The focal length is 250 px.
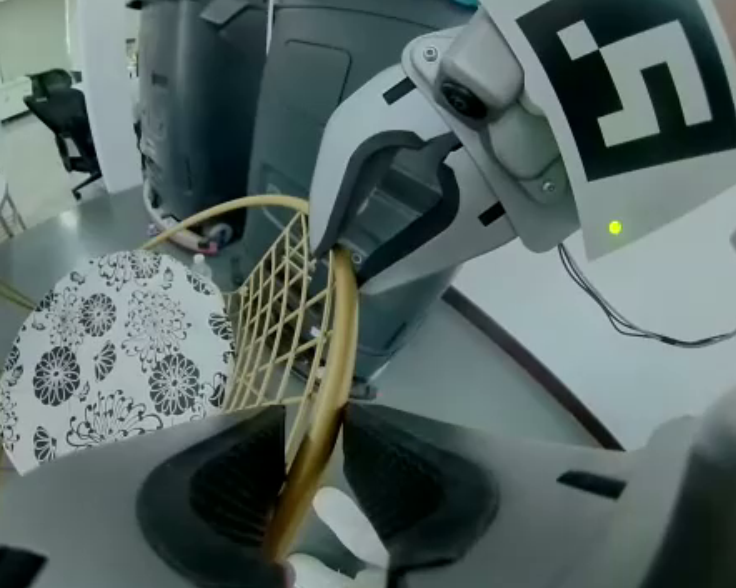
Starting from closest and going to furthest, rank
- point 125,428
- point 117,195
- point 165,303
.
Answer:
1. point 125,428
2. point 165,303
3. point 117,195

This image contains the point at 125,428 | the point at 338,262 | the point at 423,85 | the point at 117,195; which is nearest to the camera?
the point at 423,85

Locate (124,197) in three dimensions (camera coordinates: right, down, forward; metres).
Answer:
(-1.444, -0.579, 1.007)

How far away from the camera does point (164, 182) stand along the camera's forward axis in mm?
769

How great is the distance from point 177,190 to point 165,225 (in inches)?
8.46

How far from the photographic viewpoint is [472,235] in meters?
0.119

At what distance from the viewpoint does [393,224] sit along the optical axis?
42.5cm

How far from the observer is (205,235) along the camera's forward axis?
918 millimetres

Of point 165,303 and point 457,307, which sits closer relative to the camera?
point 165,303

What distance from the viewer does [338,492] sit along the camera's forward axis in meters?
0.689

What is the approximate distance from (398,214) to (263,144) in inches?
13.44

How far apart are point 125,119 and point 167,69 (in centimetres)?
80.0

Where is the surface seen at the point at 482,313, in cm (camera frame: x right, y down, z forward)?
(59.4, 10.7, 129.7)

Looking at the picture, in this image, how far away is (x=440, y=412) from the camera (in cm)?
100.8

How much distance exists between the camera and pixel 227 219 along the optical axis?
0.959 metres

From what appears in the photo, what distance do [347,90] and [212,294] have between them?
388mm

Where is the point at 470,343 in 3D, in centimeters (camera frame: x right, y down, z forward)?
(51.8, 25.2, 125.9)

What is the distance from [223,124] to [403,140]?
2.996 ft

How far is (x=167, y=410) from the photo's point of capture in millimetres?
236

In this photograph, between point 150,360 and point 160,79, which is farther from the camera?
point 160,79

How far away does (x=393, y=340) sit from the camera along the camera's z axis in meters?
0.632

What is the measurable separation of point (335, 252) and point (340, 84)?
35.2cm

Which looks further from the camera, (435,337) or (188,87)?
(435,337)
